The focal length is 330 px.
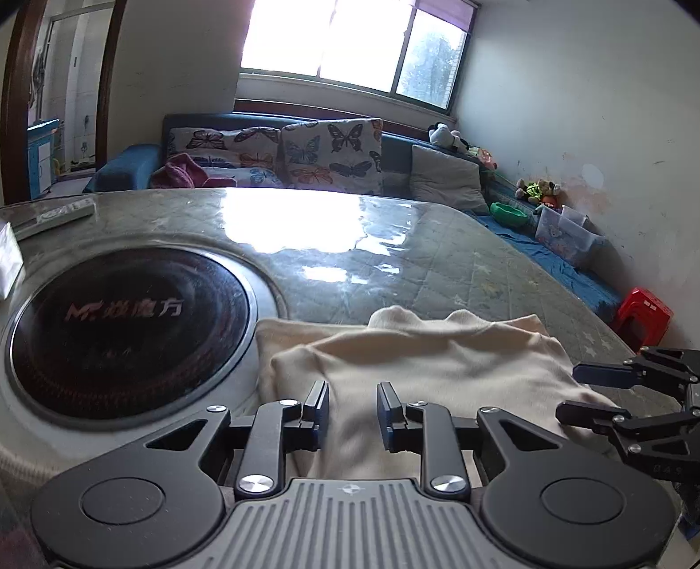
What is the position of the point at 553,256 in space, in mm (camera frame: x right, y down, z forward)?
(1204, -185, 1671)

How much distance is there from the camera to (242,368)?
0.204 meters

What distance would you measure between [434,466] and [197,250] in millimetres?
324

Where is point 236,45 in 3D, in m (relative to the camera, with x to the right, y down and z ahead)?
(-0.633, -1.357, 1.403)

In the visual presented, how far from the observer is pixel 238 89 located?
2022 mm

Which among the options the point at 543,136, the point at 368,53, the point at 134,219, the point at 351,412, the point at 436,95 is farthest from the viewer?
the point at 436,95

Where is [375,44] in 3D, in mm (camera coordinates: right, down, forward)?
(217, -2077, 2267)

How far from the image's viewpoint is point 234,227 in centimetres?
38.2

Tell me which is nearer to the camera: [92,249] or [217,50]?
[92,249]

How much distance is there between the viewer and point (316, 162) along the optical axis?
1725mm

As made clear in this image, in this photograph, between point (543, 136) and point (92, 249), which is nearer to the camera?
point (92, 249)

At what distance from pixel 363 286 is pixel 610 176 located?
2133 mm

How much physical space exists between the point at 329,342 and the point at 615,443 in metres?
0.200

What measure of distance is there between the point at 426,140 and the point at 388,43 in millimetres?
1008

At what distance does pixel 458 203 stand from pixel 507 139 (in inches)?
35.50

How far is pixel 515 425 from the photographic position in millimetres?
82

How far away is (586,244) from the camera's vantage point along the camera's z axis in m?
1.547

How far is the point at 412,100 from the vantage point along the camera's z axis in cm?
263.5

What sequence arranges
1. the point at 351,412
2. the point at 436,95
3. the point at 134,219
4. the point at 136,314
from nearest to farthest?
1. the point at 351,412
2. the point at 136,314
3. the point at 134,219
4. the point at 436,95

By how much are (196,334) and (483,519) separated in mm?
222

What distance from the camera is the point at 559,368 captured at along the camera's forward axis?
23.4 centimetres

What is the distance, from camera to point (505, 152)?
2300 millimetres

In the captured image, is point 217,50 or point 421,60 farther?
point 421,60
